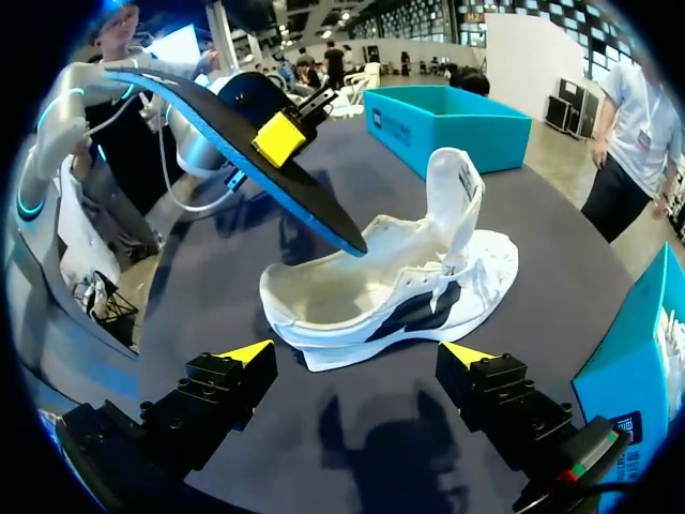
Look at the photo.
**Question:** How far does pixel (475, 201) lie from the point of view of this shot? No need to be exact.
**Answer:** 0.11 metres

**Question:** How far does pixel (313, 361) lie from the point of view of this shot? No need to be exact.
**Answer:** 0.22 metres

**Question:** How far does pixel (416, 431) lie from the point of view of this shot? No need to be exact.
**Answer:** 0.17 metres

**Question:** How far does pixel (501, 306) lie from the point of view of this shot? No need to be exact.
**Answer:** 0.24 metres

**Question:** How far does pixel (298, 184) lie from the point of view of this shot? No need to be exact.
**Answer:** 0.12 metres

